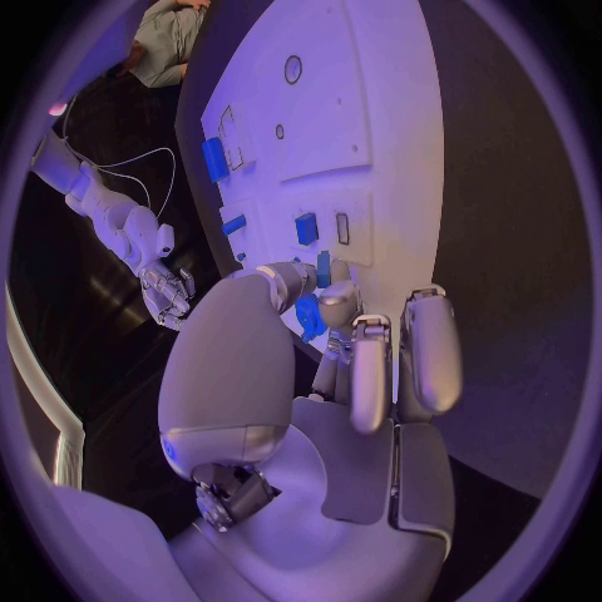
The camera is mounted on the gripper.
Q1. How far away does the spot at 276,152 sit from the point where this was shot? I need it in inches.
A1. 6.2

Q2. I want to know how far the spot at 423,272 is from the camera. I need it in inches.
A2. 4.6

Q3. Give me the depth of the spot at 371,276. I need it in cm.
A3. 15.5

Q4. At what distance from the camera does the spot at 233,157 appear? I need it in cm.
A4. 19.1

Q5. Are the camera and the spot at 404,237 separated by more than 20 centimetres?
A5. No.

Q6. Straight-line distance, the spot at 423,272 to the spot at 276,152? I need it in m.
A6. 0.173

